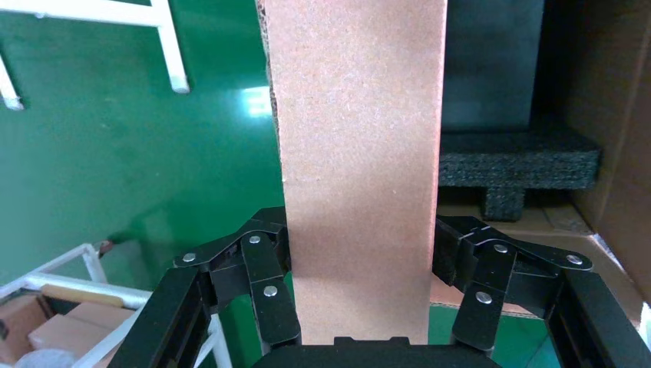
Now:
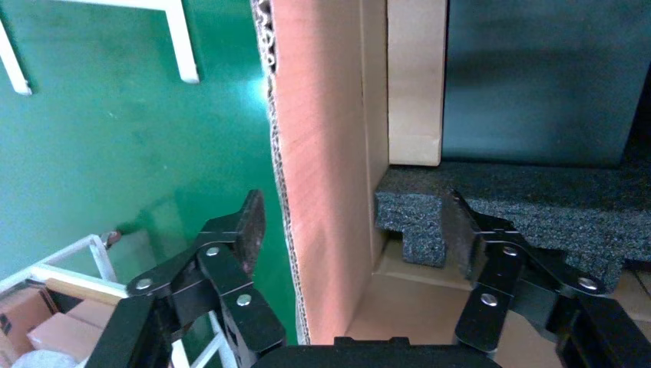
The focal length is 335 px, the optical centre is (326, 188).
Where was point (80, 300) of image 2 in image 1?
[77, 303]
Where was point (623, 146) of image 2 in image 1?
[529, 114]
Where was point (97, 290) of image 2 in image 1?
[94, 292]
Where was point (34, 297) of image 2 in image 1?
[30, 304]
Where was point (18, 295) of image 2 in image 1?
[14, 303]
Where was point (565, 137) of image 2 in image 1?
[488, 110]
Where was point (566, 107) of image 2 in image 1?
[487, 87]
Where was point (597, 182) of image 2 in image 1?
[509, 140]
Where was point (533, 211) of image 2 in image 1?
[460, 158]
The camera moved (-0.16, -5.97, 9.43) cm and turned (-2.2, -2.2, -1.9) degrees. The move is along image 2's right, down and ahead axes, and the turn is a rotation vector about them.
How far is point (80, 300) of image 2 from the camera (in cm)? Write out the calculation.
In image 1: (77, 303)
Lens distortion: small
Corrected for the turn = (77, 303) rotated by (2.2, 2.2, 1.9) degrees = (96, 278)
Disparity in y = 278 - 300 = -22 px
Pixels from centre = 278 - 188 = 90 px
Depth = (focal length * move down - pixels from centre * move ahead) / disparity = (335 * (-5.97) - 90 * 9.43) / (-22) = (-1999.95 - 848.7) / (-22) = -2848.65 / (-22) = 129.5 cm
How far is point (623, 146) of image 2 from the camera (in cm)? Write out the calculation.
In image 1: (529, 114)
Lens distortion: small
Corrected for the turn = (529, 114) rotated by (2.2, 2.2, 1.9) degrees = (552, 106)
Disparity in x = 552 - 623 = -71 px
Pixels from centre = 552 - 326 = 226 px
Depth = (focal length * move right - pixels from centre * move ahead) / disparity = (335 * (-0.16) - 226 * 9.43) / (-71) = (-53.6 - 2131.18) / (-71) = -2184.78 / (-71) = 30.8 cm
